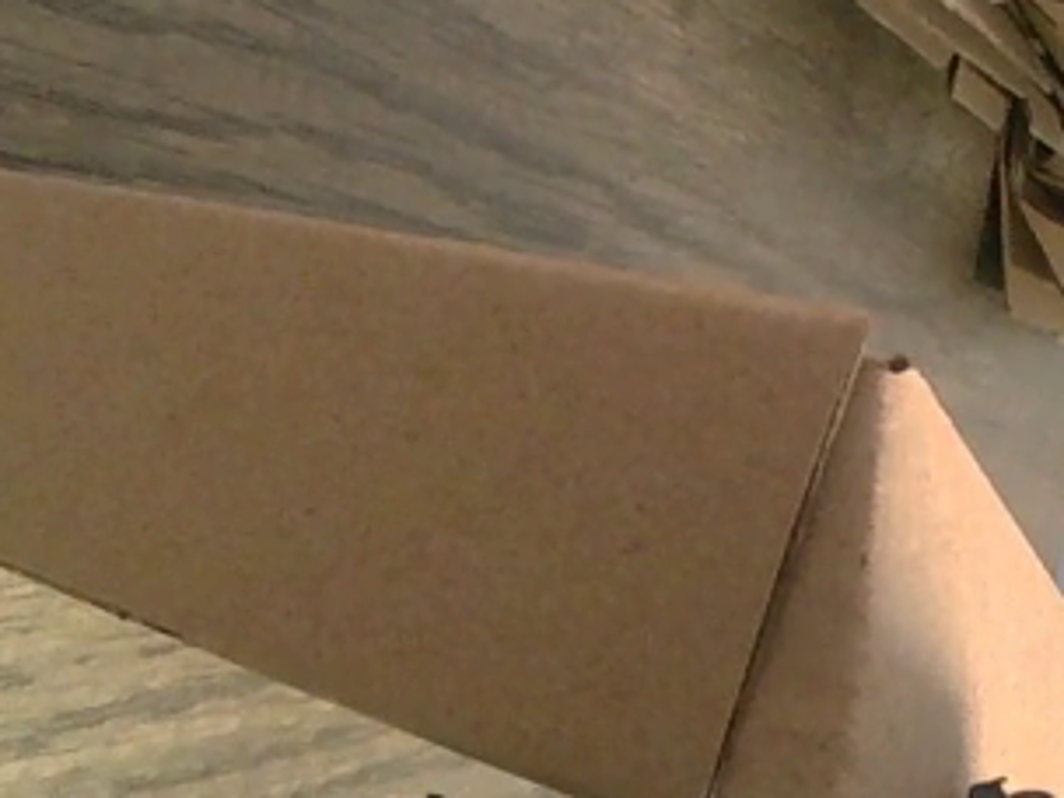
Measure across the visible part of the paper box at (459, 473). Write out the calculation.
True size ≈ 3.2 cm
Opposite edges: (385, 718), (526, 256)
Size in the image = √((526 − 385)² + (718 − 256)²) = 483 px
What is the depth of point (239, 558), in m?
0.10
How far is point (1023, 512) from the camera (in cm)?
61.5
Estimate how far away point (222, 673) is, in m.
0.22
